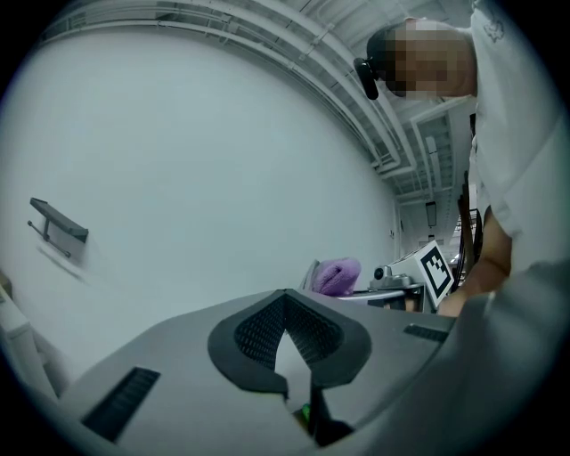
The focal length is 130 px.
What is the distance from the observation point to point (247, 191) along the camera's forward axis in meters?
0.513

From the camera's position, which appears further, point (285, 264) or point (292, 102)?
point (292, 102)

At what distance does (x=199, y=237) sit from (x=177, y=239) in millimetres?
69

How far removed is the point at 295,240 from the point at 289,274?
0.156 metres

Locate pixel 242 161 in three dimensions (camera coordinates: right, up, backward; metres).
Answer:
(-0.173, 0.269, -0.515)

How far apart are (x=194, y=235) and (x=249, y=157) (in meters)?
0.387

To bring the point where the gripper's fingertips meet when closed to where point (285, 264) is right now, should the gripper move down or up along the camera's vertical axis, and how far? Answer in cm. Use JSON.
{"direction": "down", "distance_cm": 11.6}

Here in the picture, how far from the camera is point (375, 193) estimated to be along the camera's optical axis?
1318 millimetres

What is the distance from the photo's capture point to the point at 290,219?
61.8 cm

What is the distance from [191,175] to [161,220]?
182 millimetres

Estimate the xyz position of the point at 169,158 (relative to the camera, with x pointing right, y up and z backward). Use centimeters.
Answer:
(-40.0, 23.8, -35.5)

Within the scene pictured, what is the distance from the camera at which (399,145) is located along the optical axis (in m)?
1.083

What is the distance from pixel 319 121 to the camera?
2.940 ft

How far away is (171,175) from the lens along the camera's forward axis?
1.178ft

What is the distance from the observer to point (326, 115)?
3.228 feet

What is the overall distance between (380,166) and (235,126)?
5.701 feet

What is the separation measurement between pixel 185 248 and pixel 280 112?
0.871m

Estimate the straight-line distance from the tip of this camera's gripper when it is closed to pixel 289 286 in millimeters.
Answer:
511

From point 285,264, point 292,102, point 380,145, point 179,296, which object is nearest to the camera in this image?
point 179,296

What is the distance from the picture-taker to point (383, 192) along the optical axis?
1516 mm

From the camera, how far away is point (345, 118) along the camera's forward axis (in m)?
1.084

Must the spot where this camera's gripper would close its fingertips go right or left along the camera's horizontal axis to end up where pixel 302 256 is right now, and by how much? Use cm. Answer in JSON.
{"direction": "right", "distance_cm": 7.8}

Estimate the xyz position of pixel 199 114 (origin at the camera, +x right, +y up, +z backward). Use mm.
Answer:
(-364, 479, -416)

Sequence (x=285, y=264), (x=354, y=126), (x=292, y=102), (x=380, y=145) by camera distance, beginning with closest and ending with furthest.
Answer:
(x=285, y=264) < (x=292, y=102) < (x=354, y=126) < (x=380, y=145)

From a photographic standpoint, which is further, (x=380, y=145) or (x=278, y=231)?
(x=380, y=145)

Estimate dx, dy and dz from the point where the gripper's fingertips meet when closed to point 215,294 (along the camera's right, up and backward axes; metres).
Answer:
(-0.240, -0.179, -0.290)

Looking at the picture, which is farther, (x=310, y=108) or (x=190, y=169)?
(x=310, y=108)
